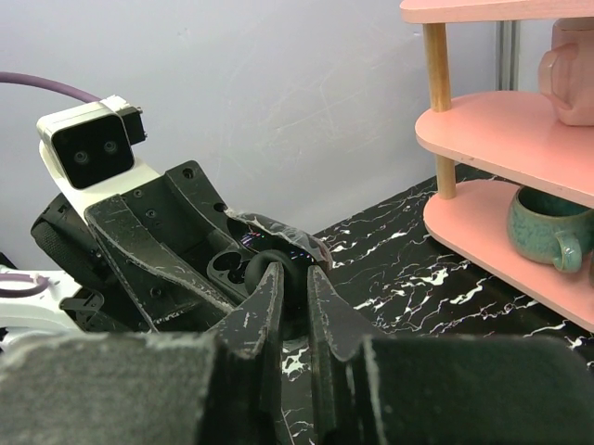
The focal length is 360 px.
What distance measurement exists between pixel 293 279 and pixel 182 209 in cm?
11.5

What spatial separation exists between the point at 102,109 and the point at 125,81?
0.388 metres

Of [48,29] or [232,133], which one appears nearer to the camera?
[48,29]

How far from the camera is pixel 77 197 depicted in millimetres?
222

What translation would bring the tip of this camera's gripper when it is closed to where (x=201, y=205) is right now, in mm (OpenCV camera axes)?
(-58, -32, 72)

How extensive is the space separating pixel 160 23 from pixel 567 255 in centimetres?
61.8

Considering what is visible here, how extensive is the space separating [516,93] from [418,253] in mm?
284

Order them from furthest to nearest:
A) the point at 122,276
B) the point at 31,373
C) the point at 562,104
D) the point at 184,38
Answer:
the point at 184,38, the point at 562,104, the point at 122,276, the point at 31,373

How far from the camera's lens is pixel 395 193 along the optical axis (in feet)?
2.560

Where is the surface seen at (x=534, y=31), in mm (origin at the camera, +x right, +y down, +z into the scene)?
(439, -366, 676)

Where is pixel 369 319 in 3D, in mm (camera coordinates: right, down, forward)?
(17, 23, 90)

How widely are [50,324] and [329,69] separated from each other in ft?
1.820

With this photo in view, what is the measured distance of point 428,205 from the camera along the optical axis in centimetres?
65.2

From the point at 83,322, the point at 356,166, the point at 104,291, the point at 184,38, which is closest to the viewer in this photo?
the point at 104,291

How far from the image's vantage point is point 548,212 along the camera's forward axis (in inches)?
18.75

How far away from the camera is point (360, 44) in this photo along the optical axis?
0.630 meters

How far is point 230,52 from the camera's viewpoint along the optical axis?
0.573 m

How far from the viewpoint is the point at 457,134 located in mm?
489

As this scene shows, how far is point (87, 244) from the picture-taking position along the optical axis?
27.5cm

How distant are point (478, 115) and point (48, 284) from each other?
575 millimetres

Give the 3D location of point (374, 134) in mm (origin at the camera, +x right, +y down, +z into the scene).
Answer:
(147, -183, 725)

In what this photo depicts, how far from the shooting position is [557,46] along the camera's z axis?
380 millimetres

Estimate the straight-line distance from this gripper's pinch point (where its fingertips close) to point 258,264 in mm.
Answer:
16

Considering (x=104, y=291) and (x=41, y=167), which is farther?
(x=41, y=167)

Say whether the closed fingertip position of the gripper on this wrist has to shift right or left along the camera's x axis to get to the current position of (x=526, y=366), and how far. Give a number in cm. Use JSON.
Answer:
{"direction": "right", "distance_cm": 2.2}

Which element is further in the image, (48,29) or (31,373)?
(48,29)

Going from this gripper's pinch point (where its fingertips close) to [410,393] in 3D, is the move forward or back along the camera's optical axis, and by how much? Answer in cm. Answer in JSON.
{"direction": "back", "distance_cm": 11.4}
